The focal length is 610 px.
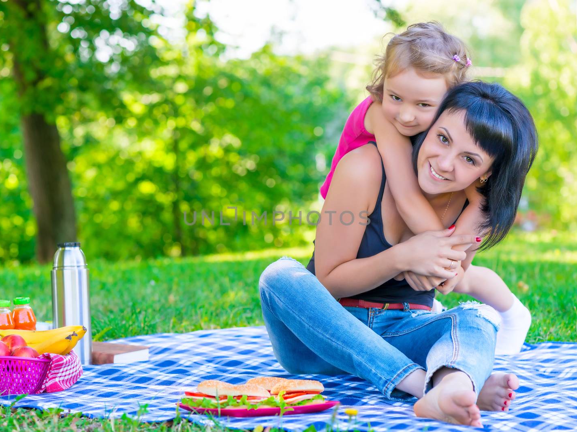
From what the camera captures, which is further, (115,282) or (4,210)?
(4,210)

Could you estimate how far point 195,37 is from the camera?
1112cm

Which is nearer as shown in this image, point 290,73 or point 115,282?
point 115,282

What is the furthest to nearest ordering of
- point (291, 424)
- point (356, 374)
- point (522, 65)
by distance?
1. point (522, 65)
2. point (356, 374)
3. point (291, 424)

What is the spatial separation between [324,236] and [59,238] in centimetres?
704

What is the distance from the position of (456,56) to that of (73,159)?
1290 centimetres

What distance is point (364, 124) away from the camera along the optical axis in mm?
2401

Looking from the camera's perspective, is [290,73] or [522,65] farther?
[522,65]

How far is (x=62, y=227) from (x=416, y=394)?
7.47m

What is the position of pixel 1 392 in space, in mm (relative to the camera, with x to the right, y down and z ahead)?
(-1014, 624, 2127)

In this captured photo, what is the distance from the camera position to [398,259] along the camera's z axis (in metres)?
2.12

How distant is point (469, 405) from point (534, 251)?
231 inches

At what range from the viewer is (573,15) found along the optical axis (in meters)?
14.4

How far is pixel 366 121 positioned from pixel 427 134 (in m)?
0.29

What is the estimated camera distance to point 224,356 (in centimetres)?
282

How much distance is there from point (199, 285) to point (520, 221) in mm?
14043

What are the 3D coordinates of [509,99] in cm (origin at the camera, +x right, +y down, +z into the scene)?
(77, -41, 214)

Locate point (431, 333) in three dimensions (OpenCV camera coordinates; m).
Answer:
(0.49, 0.41, 2.12)

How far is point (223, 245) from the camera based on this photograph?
13.3 m

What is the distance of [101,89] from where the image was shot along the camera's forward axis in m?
8.73

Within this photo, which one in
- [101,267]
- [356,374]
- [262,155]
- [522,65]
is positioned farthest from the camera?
[522,65]

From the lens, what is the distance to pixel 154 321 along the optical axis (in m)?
3.54

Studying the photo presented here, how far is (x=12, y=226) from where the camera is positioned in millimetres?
13349
